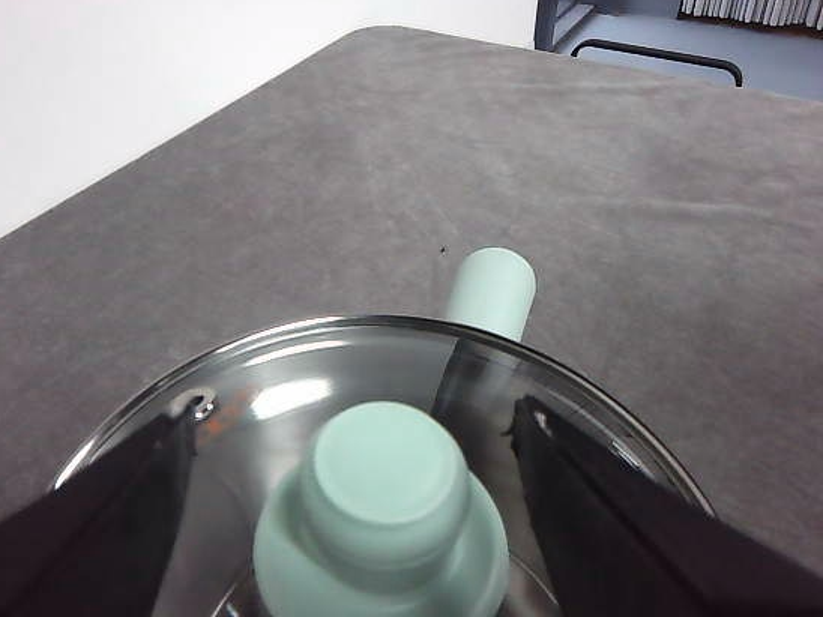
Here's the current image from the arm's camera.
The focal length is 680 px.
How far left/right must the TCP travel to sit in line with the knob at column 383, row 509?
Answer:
0.4 centimeters to the right.
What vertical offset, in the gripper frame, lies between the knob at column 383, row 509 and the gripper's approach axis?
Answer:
1.0 centimeters down.
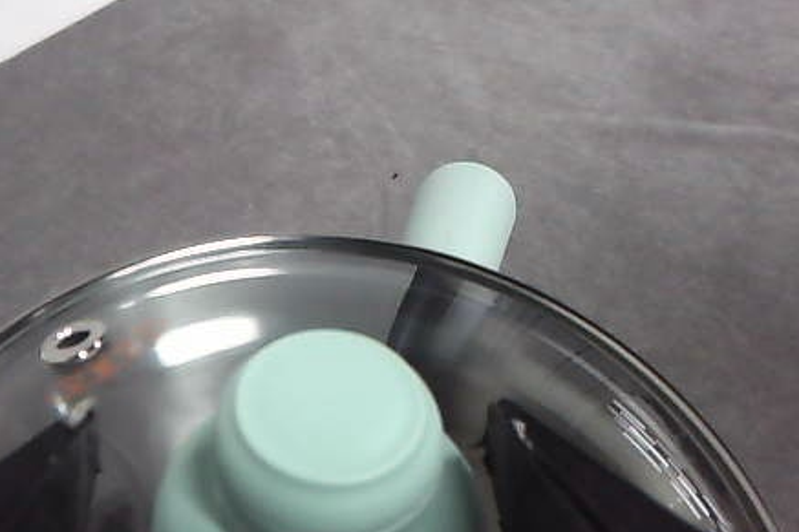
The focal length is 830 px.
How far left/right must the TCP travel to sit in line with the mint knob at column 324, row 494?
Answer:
0.3 centimeters to the right.
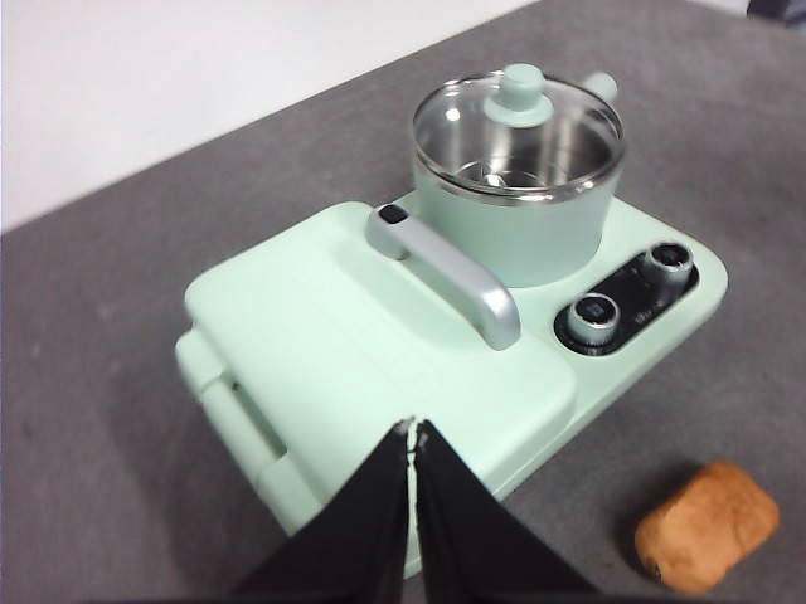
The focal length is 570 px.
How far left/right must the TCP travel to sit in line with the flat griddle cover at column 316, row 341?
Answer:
6.4 centimeters to the left.
